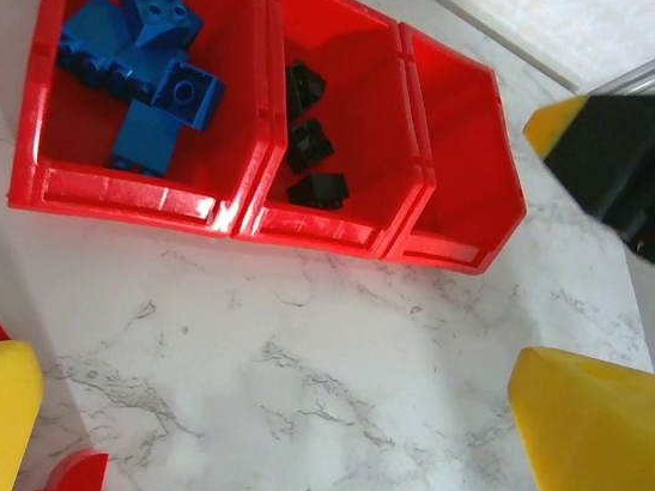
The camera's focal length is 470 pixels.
**Question:** In a 1x2 grid whose cells are indexed by increasing x, which cell contains the red lego located at (76,479), column 1 or column 0?
**Answer:** column 0

**Question:** From the camera's angle, does the red lego located at (76,479) head right if it's pushed at the blue plastic brick located at (188,94)?
**Answer:** yes

**Question:** After a pan to centre the blue plastic brick located at (188,94) that stops halfway, on which side of centre does the blue plastic brick located at (188,94) remain, left or right?
**Answer:** left

**Question:** Which way, right or left, should you tell someone standing in front of the camera and facing it to turn so the blue lego located at (156,12) is straight ahead?
**Answer:** right

